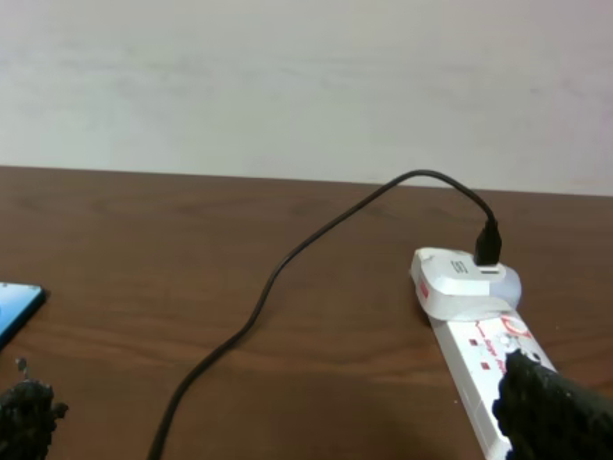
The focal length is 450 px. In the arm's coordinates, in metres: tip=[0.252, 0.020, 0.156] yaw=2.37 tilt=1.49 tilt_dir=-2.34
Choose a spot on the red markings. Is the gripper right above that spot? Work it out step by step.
Red markings: pixel (517, 325)
Going straight down, the gripper lands: below the picture
Offset right in the picture ≈ 0.192 m
Offset up in the picture ≈ 0.195 m
Picture right, in the arm's axes = (cos(yaw), sin(yaw)) = (cos(2.37), sin(2.37)) = (-0.717, 0.697)
Picture up, in the arm's axes = (-sin(yaw), cos(yaw)) = (-0.697, -0.717)
Move = offset right · picture right + offset up · picture up = 0.192 · (-0.717, 0.697) + 0.195 · (-0.697, -0.717) = (-0.274, -0.006) m
New position = tip + move = (0.252, 0.020) + (-0.274, -0.006) = (-0.022, 0.014) m
Distance to move = √((-0.274)² + (-0.006)²) = 0.274 m
Lined up (within 0.02 m)? 0.274 ≥ 0.02, so no
